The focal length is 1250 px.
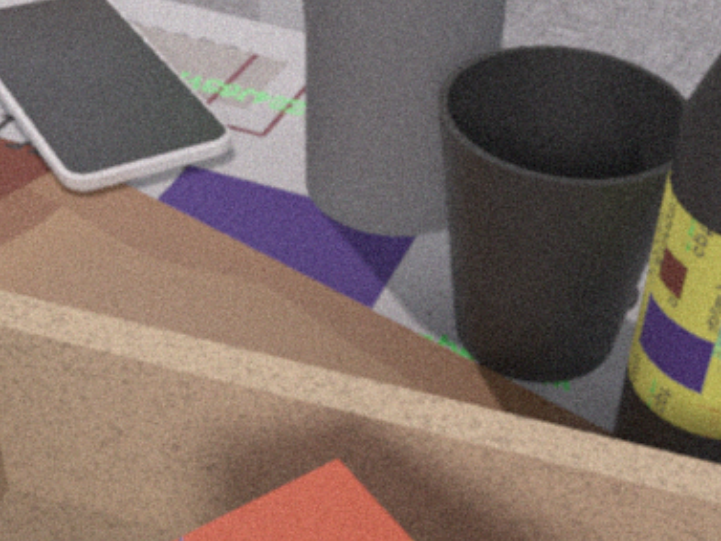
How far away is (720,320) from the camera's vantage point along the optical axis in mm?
359

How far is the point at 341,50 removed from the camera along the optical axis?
48.7 centimetres

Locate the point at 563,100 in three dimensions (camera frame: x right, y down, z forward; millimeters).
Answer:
(76, -65, 468)

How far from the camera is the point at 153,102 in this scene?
1.933 ft

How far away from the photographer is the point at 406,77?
48.4 centimetres

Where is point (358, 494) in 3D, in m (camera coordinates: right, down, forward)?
(0.000, 0.052, 0.289)

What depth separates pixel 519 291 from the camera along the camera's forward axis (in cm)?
43.1

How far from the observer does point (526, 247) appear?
1.361 ft

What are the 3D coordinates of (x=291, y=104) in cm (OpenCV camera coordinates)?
(-3.3, -8.0, 61.1)

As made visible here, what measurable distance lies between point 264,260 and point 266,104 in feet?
0.403

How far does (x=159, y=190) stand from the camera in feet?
1.811

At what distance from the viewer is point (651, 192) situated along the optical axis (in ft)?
1.316

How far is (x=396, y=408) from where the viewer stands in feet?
1.131
